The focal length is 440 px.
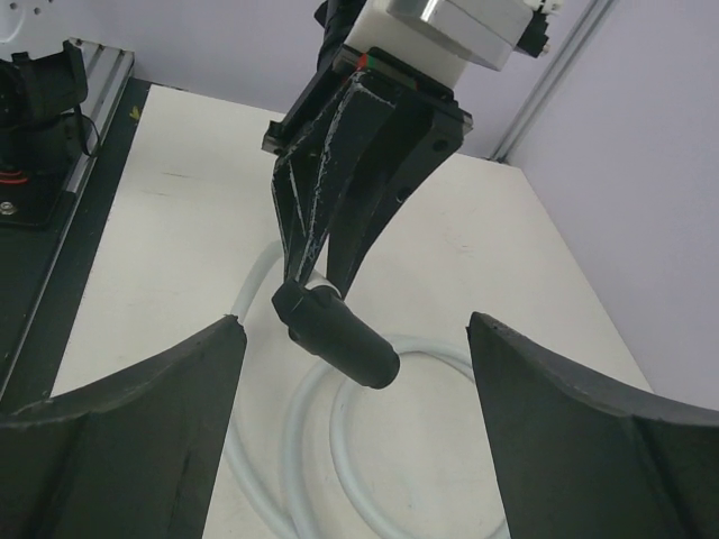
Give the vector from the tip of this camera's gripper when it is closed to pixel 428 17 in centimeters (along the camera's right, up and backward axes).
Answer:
(2.6, 11.1, -0.7)

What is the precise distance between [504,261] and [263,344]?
411 mm

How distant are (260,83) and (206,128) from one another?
0.585 feet

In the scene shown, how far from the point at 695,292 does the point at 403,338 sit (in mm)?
393

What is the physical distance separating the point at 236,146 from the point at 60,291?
329mm

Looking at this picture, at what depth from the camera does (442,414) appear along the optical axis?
0.463m

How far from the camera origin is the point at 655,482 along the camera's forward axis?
0.187 feet

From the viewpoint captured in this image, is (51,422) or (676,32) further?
(676,32)

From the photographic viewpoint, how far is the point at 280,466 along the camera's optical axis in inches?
14.72

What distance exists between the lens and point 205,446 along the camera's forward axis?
0.371 ft

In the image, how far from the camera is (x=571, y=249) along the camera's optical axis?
76.5cm

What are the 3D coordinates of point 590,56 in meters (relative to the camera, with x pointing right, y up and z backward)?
(0.402, 0.383, -0.760)

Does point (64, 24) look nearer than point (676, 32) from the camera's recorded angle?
Yes

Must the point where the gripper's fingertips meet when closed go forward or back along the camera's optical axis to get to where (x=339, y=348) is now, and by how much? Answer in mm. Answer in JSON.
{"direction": "forward", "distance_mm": 37}

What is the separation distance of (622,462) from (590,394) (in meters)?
0.019

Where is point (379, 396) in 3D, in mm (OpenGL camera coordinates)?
(19, -125, -452)

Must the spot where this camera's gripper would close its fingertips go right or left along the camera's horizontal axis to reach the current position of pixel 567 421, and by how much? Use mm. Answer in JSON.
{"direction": "right", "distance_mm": 39}

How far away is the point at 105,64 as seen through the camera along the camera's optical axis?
0.657 m

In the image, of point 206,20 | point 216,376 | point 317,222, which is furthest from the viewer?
point 206,20

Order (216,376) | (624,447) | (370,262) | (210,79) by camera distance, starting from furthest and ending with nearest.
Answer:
(210,79) > (370,262) > (216,376) > (624,447)

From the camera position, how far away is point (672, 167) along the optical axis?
23.78 inches

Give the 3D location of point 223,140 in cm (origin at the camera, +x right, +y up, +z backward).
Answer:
(-20.3, 19.8, -64.2)

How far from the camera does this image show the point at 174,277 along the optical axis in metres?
0.463

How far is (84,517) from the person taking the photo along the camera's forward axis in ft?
0.222

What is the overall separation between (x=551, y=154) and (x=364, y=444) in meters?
0.676

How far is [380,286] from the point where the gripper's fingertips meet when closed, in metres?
0.406

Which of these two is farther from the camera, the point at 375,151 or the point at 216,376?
the point at 375,151
